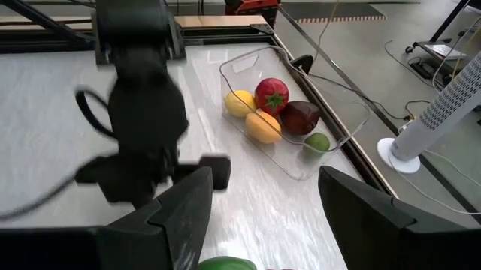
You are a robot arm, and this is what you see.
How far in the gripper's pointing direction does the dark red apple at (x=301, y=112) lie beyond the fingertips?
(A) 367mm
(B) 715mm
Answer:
A
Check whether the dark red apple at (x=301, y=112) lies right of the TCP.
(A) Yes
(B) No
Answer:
A
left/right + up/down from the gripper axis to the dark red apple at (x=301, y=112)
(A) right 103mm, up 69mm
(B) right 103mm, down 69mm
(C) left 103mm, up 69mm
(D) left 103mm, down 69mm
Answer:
B
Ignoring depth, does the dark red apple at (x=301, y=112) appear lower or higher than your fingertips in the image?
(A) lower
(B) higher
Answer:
B
